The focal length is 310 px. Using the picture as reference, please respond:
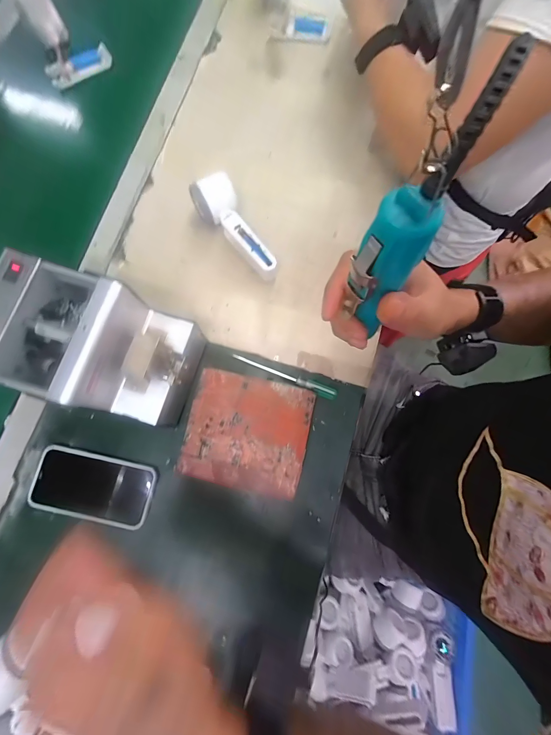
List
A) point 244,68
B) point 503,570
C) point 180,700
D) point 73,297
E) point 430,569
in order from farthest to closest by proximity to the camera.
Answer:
point 244,68 > point 430,569 > point 73,297 > point 503,570 > point 180,700

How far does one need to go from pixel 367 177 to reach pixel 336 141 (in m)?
0.08

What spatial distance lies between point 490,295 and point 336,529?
16.26 inches

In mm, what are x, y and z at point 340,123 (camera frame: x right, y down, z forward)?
(107, -398, 500)

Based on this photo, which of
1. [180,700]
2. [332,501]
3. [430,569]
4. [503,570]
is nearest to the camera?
[180,700]

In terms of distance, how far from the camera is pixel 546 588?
0.23 meters

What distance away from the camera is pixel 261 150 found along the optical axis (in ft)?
1.63

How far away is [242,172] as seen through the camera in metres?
0.49

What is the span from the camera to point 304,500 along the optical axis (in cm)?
39.3

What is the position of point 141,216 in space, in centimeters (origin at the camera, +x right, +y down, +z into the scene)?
(-19.9, -22.6, 45.7)

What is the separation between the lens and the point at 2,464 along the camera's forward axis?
396 mm

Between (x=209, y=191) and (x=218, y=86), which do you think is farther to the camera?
(x=218, y=86)

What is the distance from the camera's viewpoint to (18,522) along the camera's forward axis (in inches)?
14.43

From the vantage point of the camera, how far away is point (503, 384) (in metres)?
0.43

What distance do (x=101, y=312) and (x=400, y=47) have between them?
0.49m

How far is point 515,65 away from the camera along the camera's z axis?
0.404ft

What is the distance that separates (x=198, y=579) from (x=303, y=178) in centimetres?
58.5

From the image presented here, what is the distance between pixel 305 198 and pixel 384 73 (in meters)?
0.18

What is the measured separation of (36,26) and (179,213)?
390 mm

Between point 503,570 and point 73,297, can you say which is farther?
point 73,297

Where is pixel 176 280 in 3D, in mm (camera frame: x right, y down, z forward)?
(-143, -125, 443)

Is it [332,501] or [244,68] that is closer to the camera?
[332,501]

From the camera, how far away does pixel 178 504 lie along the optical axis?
0.46m
